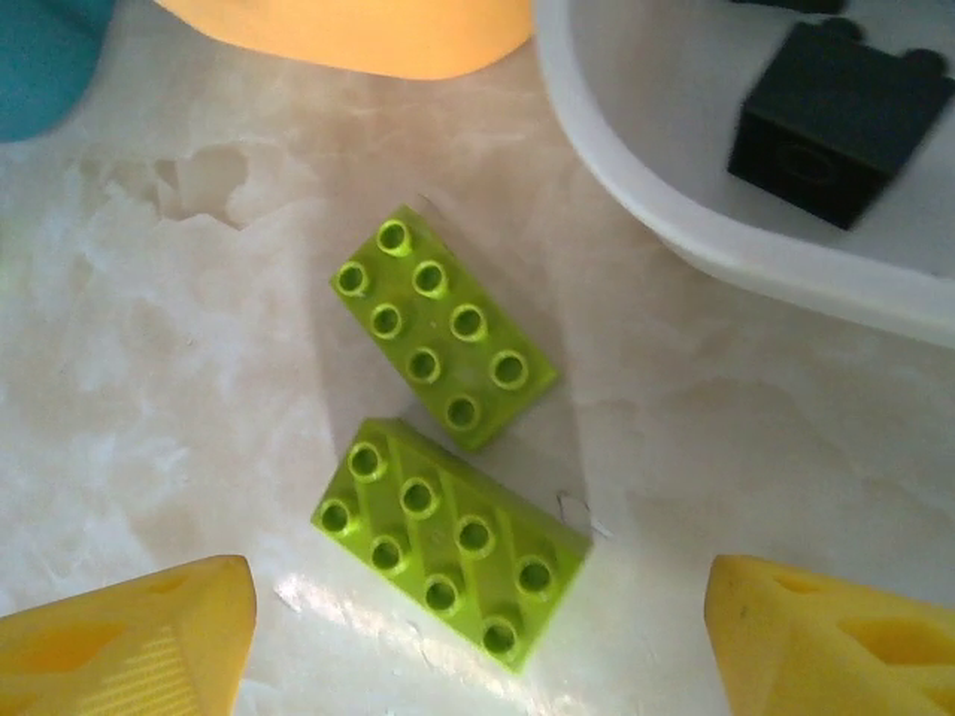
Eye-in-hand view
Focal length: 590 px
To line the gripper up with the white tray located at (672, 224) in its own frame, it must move 5 cm up.
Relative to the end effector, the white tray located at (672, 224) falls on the right.
